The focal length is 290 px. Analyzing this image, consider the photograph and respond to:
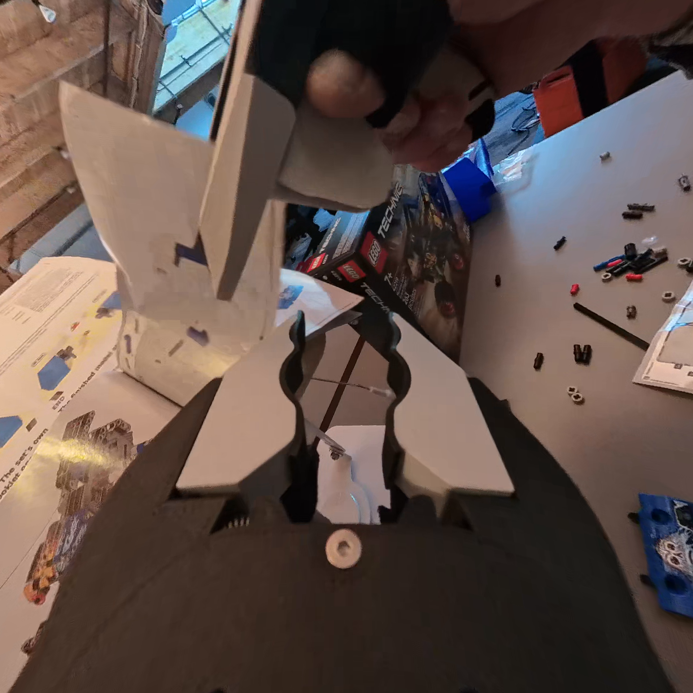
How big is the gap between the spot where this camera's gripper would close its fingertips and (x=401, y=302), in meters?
0.14

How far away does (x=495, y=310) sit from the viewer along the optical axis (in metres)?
0.35

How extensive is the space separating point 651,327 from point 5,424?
51.8 centimetres

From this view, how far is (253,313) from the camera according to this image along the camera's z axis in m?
0.17

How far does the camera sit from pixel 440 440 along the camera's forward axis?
0.07m

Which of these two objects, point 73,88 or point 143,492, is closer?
point 143,492

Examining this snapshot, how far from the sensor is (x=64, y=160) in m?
4.76

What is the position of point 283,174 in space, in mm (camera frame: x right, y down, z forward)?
(-20, -54, 91)

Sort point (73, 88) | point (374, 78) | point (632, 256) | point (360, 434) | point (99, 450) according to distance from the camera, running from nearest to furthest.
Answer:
point (374, 78) → point (73, 88) → point (99, 450) → point (632, 256) → point (360, 434)

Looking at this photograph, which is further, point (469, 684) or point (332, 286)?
point (332, 286)

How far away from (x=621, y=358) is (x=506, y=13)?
25.3 centimetres

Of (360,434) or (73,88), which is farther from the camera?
(360,434)

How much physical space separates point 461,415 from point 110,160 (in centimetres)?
16.3

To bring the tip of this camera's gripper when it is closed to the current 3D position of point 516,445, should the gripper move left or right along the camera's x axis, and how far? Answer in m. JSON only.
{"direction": "right", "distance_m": 0.041}

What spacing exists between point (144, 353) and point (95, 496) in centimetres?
9.7

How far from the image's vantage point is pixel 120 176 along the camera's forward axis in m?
0.12

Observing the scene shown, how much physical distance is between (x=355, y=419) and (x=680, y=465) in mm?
300

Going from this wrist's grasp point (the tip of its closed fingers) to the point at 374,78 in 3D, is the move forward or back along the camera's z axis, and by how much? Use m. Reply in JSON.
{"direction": "back", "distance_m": 0.069}

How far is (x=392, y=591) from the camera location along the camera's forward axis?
44 millimetres

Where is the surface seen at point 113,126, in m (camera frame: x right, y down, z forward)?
(-0.089, -0.084, 0.111)

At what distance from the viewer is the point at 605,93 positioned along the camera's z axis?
1.16 metres

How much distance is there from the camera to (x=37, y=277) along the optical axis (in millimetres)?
347

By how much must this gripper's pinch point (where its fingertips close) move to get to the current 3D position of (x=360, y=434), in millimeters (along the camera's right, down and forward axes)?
(18, 130, 227)

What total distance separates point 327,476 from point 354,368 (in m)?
0.17

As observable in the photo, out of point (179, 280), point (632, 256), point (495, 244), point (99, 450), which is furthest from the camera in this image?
point (495, 244)

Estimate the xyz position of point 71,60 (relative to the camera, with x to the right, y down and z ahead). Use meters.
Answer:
(-3.268, -3.405, 3.457)

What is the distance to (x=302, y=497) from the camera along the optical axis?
325mm
